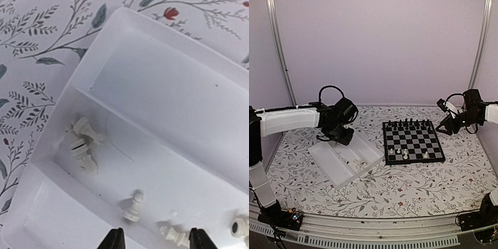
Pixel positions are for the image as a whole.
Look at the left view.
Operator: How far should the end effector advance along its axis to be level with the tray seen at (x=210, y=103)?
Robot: 11.8 centimeters.
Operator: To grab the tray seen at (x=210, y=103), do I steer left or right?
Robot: Right.
